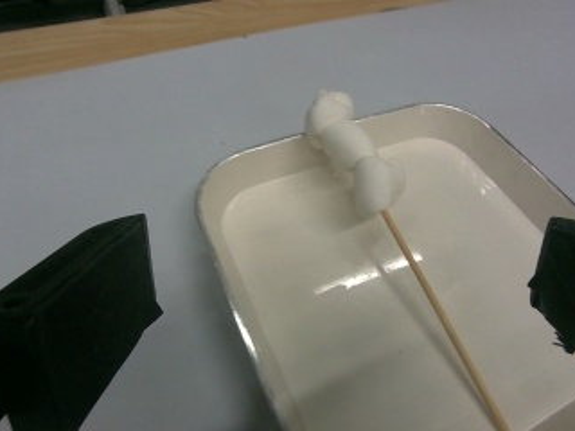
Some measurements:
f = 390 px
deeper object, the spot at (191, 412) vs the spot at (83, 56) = The spot at (83, 56)
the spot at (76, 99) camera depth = 22.3cm
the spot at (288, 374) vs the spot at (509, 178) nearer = The spot at (288, 374)
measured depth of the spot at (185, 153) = 20.1cm
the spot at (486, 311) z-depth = 15.1cm
